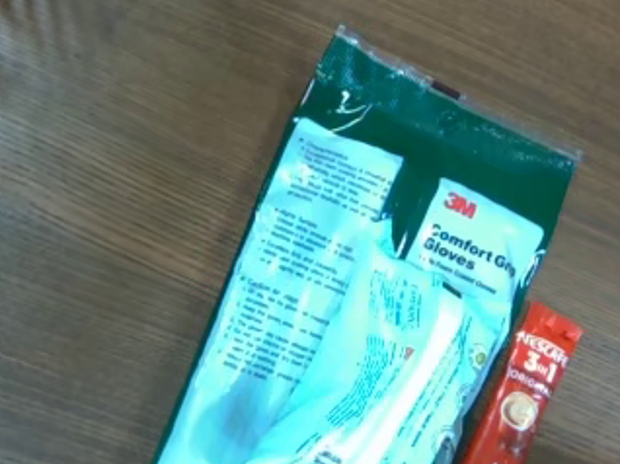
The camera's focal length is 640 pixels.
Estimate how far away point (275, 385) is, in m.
0.267
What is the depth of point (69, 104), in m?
0.284
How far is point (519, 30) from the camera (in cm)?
33.4
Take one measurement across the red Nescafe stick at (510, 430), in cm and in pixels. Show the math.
True size ≈ 2.6 cm
Edges: (482, 418), (531, 439)
Apparent size = sqrt((531 - 482)^2 + (439 - 418)^2) = 53 px
